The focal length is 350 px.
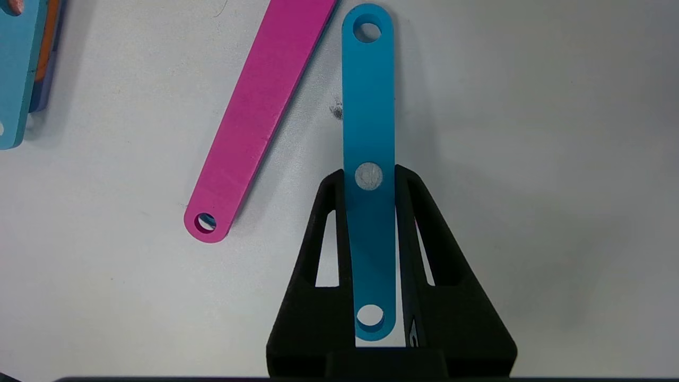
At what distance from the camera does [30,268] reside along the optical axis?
0.574ft

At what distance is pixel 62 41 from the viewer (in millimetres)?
136

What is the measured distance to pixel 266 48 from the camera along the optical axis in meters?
0.122

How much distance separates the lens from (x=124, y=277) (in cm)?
17.3

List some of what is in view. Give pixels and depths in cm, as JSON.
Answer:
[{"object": "flat light-blue plastic bar", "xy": [368, 106], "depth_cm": 12.2}, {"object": "pink bar", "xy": [260, 117], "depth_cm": 13.0}]

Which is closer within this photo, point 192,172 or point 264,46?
point 264,46

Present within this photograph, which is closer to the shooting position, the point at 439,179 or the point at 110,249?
the point at 439,179

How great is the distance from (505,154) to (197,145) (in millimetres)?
128

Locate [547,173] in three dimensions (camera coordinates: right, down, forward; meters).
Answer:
(0.084, -0.009, 0.140)

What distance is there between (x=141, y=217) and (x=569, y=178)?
0.188 metres

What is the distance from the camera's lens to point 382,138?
0.124 metres

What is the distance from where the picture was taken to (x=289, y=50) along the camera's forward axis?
0.122 m

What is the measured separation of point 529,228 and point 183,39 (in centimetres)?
16.1

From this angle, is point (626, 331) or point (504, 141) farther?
point (626, 331)

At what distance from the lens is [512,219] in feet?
0.485

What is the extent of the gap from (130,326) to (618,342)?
246mm

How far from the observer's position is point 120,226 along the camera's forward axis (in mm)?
163

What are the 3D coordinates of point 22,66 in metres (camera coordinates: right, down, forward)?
(-0.121, -0.049, 0.130)
